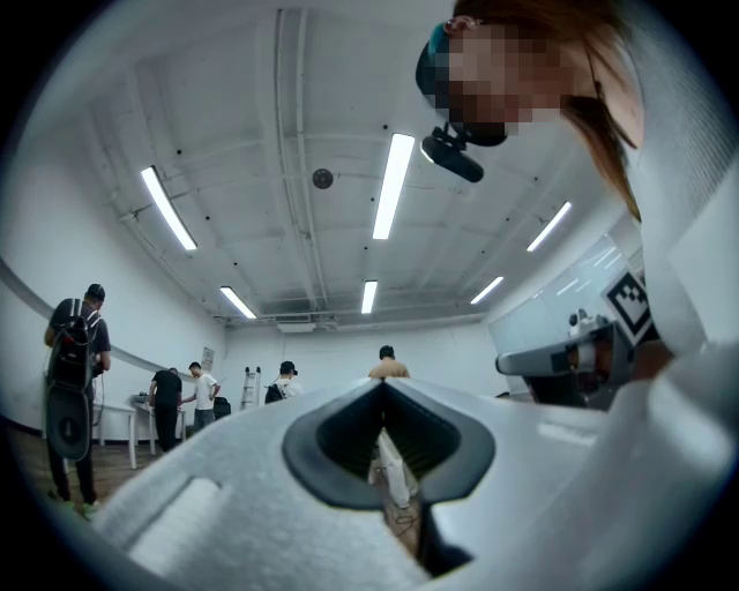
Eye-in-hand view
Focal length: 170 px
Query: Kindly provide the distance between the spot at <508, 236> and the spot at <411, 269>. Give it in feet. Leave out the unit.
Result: 7.4
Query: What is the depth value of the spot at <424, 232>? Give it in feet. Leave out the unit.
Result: 10.0
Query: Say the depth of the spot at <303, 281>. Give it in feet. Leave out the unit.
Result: 10.4
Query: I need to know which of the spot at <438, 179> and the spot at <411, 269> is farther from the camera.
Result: spot at <411, 269>
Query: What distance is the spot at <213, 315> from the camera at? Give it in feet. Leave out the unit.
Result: 10.3
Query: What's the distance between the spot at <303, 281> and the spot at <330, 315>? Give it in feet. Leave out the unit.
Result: 3.4
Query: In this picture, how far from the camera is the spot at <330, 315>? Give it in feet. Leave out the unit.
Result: 12.5
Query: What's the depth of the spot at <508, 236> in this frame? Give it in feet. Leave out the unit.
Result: 10.0
